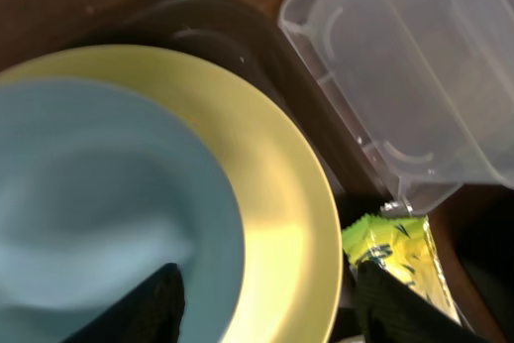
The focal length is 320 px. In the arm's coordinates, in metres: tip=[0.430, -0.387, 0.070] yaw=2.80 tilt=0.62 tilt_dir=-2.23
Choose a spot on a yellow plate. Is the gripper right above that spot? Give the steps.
Yellow plate: pixel (283, 233)
Where the gripper would land: (235, 252)
Gap right in the image ≈ 0.024 m
Gap up in the image ≈ 0.008 m
Image right, in the arm's axes = (cos(yaw), sin(yaw)) = (cos(2.80), sin(2.80)) = (-0.942, 0.335)
Image up, in the arm's axes = (-sin(yaw), cos(yaw)) = (-0.335, -0.942)
Move = gap right × image right + gap up × image up = 0.024 × (-0.942, 0.335) + 0.008 × (-0.335, -0.942) = (-0.025, 0.001) m
Target = tip + move = (0.430, -0.387) + (-0.025, 0.001) = (0.405, -0.386) m
Distance to move = √((-0.025)² + 0.001²) = 0.025 m
Lined up (within 0.02 m)? 0.025 ≥ 0.02, so no
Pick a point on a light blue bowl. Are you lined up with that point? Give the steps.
Light blue bowl: pixel (76, 204)
Where the gripper would land: (235, 252)
Gap right in the image ≈ -0.071 m
Gap up in the image ≈ 0.021 m
Image right, in the arm's axes = (cos(yaw), sin(yaw)) = (cos(2.80), sin(2.80)) = (-0.942, 0.335)
Image up, in the arm's axes = (-sin(yaw), cos(yaw)) = (-0.335, -0.942)
Move = gap right × image right + gap up × image up = -0.071 × (-0.942, 0.335) + 0.021 × (-0.335, -0.942) = (0.060, -0.044) m
Target = tip + move = (0.430, -0.387) + (0.060, -0.044) = (0.490, -0.431) m
Distance to move = √(0.060² + (-0.044)²) = 0.074 m
Lined up (within 0.02 m)? 0.074 ≥ 0.02, so no
